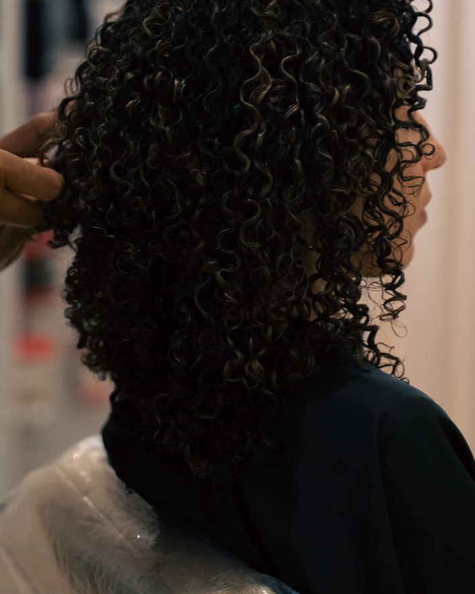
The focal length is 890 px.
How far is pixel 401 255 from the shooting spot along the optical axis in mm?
1080

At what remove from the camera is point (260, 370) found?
98 centimetres

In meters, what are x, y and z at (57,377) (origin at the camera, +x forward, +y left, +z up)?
(4.01, 0.81, -0.36)

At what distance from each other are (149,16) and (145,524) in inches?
23.8

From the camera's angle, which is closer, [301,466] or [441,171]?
[301,466]

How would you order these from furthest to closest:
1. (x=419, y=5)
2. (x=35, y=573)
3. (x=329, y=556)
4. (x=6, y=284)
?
1. (x=6, y=284)
2. (x=419, y=5)
3. (x=35, y=573)
4. (x=329, y=556)

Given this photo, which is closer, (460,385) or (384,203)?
(384,203)

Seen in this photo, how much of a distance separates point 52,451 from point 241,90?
3202 mm

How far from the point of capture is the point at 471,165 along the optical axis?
1872mm

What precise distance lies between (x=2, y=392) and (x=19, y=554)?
2109 mm

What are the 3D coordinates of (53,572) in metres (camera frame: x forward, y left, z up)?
(1.17, 0.24, -0.36)

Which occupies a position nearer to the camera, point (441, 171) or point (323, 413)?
point (323, 413)

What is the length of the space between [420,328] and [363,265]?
2.99 feet

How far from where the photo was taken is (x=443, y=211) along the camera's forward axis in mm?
1915

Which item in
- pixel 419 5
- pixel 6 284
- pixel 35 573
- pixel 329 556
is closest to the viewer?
pixel 329 556

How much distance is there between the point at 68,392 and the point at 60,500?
9.80 ft

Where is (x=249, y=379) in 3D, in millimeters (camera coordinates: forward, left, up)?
(976, -13, -89)

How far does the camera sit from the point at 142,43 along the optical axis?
3.21 feet

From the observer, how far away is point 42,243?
285 cm

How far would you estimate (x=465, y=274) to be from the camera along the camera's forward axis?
1922 mm

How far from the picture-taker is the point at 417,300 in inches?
77.0

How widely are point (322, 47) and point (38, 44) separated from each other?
2.87 meters

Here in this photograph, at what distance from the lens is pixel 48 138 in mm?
1173
